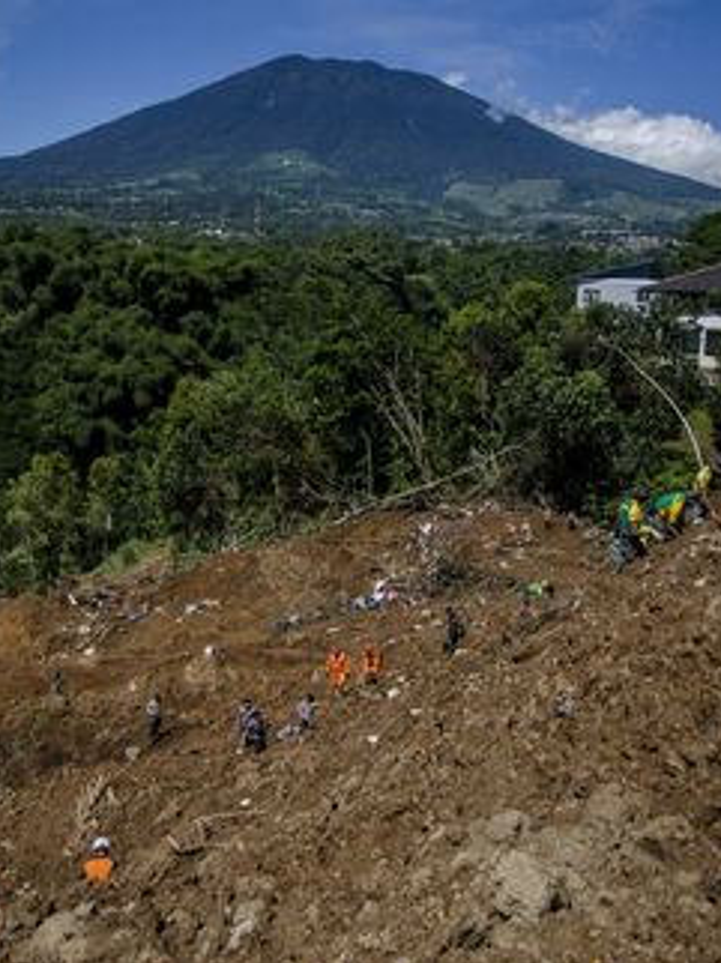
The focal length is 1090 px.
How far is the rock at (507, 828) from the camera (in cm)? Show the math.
Opposite edges: (483, 834), (530, 819)
Real span ≈ 27.3 cm
Apparent span = √((530 − 483)² + (834 − 819)²) = 49 px
Depth = focal length × real span / apparent span = 1090 × 27.3 / 49 = 607.3 cm
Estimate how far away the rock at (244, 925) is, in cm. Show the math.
Opposite edges: (254, 898), (237, 950)
Real span ≈ 31.8 cm
Apparent span = √((254 − 237)² + (950 − 898)²) = 55 px
Depth = focal length × real span / apparent span = 1090 × 31.8 / 55 = 630.2 cm
